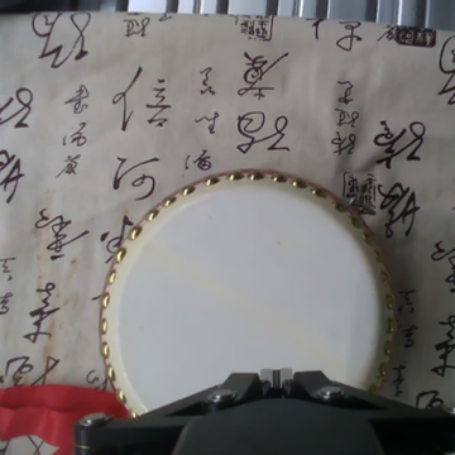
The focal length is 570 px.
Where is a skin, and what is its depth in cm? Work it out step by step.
Location: (245, 310)
Edge pixels: (101, 301), (385, 271)
Apparent size = √((385 − 101)² + (301 − 271)²) = 286 px
Actual size ≈ 15.4 cm
Distance = focal length × actual size ÷ apparent size = 570 × 15.4 ÷ 286 = 30.7 cm
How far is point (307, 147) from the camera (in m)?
0.42
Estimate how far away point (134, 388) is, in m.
0.29
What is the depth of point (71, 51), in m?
0.42
